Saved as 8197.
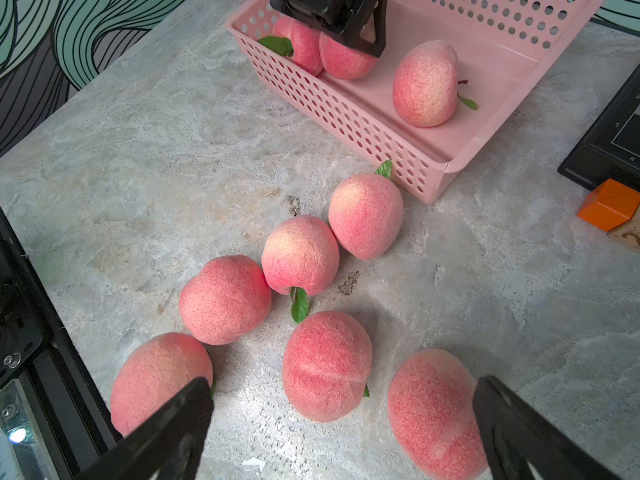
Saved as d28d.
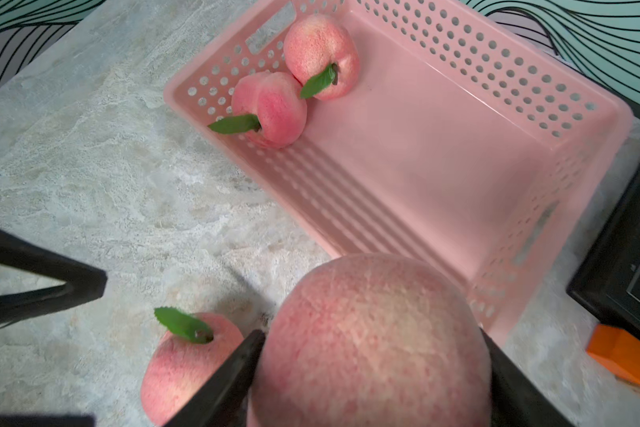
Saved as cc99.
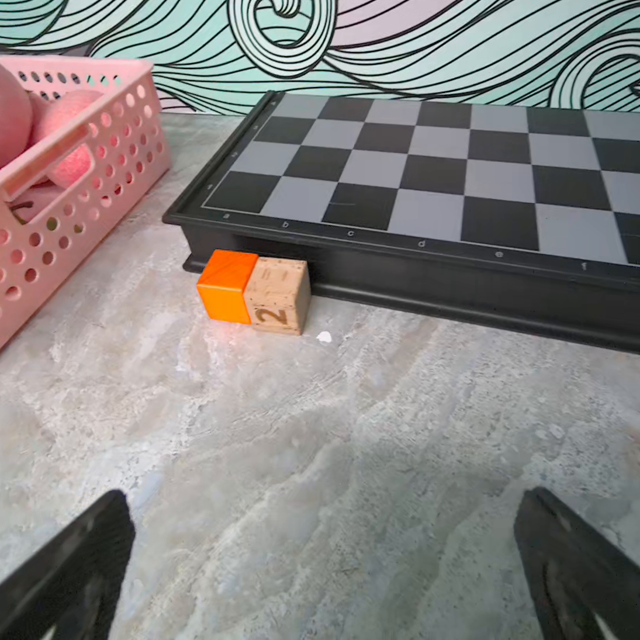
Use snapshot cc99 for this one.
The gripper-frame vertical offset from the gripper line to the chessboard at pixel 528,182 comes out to 3 cm up.
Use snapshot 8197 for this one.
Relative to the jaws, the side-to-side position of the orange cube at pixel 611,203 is 25 cm right.
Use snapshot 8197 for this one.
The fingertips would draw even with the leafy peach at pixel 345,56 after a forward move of 30 cm.
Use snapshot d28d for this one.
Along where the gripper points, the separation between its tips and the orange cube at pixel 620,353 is 8 cm.
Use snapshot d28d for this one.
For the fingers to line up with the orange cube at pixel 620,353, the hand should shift 22 cm right.
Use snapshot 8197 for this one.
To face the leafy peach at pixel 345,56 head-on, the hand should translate 1 cm right and 12 cm up.
